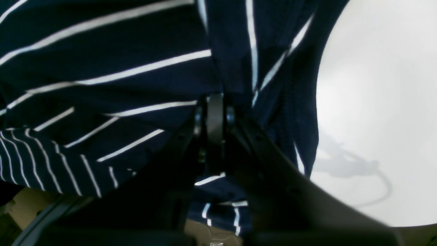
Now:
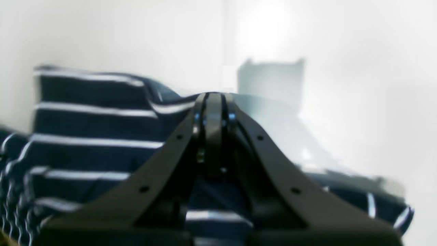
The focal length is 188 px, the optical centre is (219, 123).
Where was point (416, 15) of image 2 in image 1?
out of view
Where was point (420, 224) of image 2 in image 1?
out of view
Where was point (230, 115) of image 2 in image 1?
on the gripper
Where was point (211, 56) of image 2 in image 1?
out of view
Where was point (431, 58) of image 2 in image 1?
out of view
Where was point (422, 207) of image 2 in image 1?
out of view
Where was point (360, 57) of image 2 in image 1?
out of view
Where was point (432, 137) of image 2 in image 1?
out of view
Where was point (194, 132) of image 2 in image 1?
on the gripper
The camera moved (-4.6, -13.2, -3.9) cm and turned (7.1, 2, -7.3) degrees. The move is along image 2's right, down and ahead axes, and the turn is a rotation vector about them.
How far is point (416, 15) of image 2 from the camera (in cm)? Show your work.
Same point in image 1: out of view, so can't triangulate
Depth by eye ≈ 9.1 cm
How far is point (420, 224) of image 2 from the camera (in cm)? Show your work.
Same point in image 1: out of view, so can't triangulate
Depth by eye ≈ 13.4 cm
